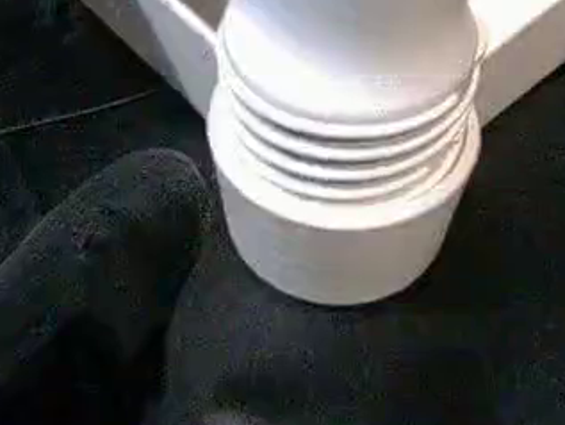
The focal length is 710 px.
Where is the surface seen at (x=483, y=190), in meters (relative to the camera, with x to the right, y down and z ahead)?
(0.059, -0.006, 0.201)

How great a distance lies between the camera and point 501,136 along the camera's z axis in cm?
21.2

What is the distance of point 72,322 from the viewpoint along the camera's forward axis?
0.080 meters

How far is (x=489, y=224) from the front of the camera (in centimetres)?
19.4

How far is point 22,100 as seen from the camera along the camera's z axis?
0.730 feet

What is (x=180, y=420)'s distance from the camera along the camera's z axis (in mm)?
168

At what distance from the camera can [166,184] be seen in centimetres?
10.0

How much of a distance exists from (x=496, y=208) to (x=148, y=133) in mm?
104

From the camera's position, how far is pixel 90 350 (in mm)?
83

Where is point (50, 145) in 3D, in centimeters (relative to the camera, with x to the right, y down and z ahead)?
(-6.6, -2.0, 21.2)

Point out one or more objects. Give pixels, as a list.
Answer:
- socket (341, 191)

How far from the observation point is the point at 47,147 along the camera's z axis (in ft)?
0.694
